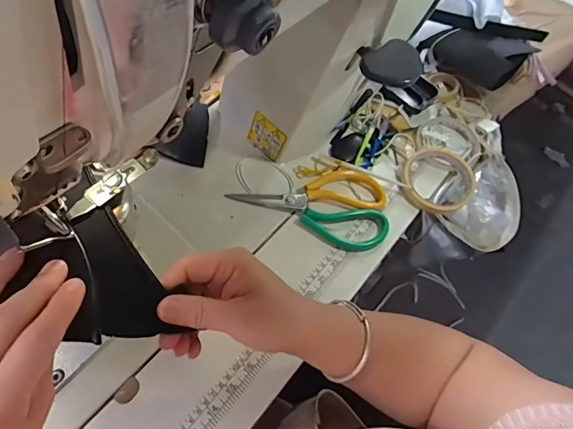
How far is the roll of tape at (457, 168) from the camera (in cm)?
54.0
